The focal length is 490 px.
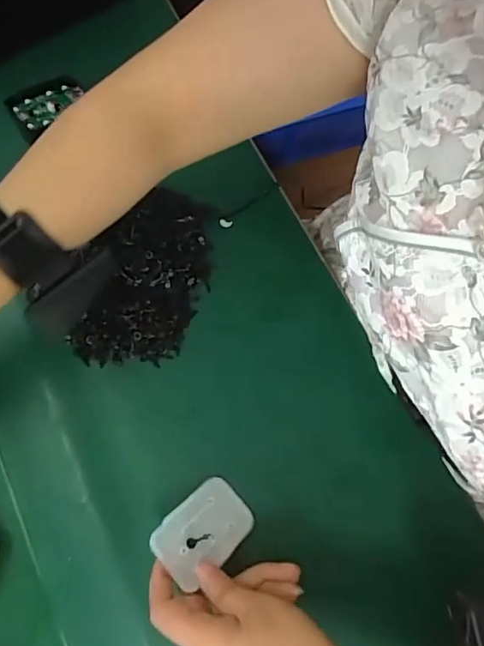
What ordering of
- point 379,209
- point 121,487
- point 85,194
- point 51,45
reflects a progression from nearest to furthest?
1. point 379,209
2. point 85,194
3. point 121,487
4. point 51,45

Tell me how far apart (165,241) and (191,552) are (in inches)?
8.94

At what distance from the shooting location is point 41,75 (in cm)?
44.5

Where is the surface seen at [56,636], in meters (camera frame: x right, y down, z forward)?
(-0.129, 0.214, 0.339)

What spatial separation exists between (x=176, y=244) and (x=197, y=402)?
128mm

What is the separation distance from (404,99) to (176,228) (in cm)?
22.6

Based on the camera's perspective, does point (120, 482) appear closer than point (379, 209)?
No

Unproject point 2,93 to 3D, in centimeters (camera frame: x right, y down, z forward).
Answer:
(-23.2, -22.2, 43.1)

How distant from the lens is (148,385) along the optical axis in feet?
1.273

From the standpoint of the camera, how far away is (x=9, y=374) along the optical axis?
1.206ft

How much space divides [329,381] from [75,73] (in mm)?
387

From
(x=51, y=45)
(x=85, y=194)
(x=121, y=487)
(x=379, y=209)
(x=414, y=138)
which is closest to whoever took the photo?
(x=414, y=138)

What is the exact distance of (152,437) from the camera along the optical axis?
1.270 ft

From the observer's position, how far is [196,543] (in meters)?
0.345

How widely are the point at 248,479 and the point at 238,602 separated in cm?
9.7

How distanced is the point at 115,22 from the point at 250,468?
43.1cm

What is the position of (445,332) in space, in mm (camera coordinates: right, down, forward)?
(93, 3, 248)

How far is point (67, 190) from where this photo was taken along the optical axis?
291 mm

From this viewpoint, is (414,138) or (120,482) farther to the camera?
(120,482)

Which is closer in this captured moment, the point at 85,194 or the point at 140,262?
the point at 85,194

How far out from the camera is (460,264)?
0.235 meters

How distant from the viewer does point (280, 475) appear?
394 millimetres

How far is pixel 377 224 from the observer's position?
9.68 inches
